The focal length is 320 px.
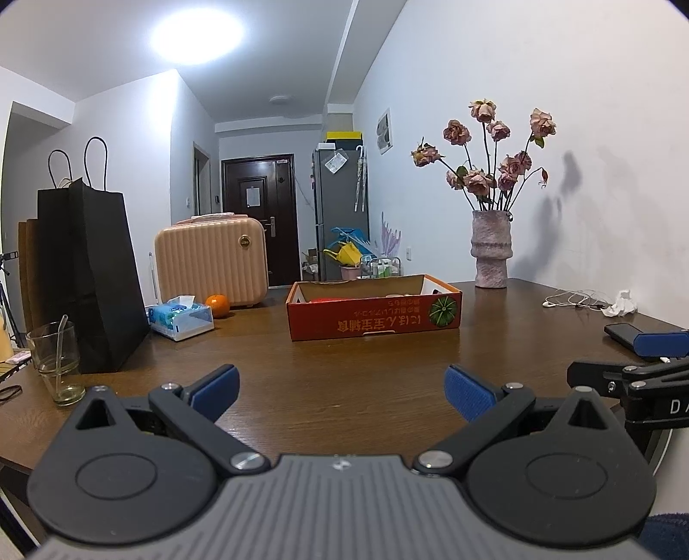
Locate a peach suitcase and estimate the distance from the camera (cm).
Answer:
(211, 261), 78.9 cm

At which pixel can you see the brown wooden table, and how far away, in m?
(344, 358), 0.491 m

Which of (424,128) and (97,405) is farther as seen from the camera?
(424,128)

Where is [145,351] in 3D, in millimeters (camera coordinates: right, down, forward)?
(-380, 125, 528)

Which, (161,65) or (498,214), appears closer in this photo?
(498,214)

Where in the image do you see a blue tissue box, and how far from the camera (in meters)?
(181,318), 0.589 meters

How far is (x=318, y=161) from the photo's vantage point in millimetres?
3298

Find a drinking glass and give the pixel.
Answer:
(56, 362)

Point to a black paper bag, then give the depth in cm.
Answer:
(92, 280), 39.7 cm

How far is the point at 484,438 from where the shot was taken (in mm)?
64

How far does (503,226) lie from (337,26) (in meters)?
2.533

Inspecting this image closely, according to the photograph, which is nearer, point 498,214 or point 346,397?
point 346,397

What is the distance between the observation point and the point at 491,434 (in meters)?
0.065

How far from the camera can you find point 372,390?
39.0 centimetres

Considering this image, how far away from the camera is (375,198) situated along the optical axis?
3.111 metres

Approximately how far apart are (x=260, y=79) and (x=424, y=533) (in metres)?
4.051

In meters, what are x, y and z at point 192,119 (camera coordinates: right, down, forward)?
(-1.813, -2.014, 3.183)

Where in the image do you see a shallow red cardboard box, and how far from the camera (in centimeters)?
[374,311], 57.2 centimeters

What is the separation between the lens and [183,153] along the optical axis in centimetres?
296.0

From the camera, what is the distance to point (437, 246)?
1.832 meters

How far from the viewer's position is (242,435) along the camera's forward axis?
299 millimetres

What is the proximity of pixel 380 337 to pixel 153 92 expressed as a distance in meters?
3.386

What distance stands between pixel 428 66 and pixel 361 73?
5.495 feet
